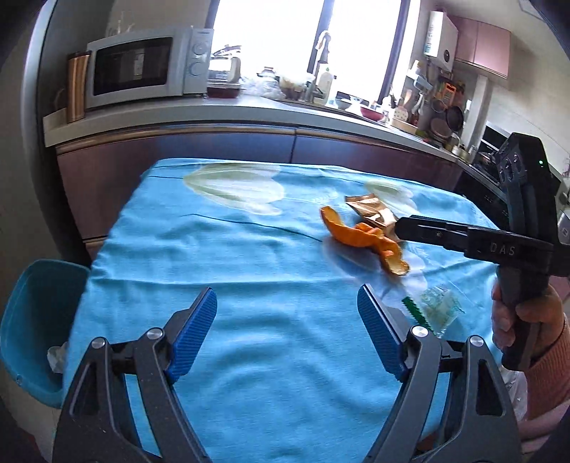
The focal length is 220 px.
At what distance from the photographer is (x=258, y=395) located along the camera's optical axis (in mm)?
114

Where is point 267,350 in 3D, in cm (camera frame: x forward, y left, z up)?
(14.2, 1.4, -8.7)

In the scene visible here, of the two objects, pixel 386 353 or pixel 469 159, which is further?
pixel 469 159

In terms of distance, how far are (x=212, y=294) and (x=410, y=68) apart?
1.957 m

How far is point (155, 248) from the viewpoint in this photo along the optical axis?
0.192 metres

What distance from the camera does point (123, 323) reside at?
0.405 feet

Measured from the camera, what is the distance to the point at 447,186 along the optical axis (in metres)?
1.320

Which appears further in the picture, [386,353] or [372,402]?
[372,402]

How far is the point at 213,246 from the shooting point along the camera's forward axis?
0.700 ft

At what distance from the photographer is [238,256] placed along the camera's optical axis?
211mm

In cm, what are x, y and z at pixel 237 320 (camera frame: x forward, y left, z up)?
(15.7, 3.8, -7.0)

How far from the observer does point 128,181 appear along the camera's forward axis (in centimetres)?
47.6

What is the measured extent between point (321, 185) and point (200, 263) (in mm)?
252

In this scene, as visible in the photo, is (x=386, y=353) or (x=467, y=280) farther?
(x=467, y=280)

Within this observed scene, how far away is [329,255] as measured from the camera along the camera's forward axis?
240mm

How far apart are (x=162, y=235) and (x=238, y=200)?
11.4 centimetres

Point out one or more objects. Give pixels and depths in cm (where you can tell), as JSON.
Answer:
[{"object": "blue tablecloth", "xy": [249, 271], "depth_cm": 20.0}, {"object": "green strip", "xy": [433, 308], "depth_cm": 18.8}, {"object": "teal trash bin", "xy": [36, 321]}, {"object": "copper cup", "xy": [77, 86]}, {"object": "crumpled gold snack bag", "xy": [371, 210], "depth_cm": 31.4}, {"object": "kitchen counter", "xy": [221, 114], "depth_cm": 49.1}]

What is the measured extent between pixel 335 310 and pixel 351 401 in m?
0.084
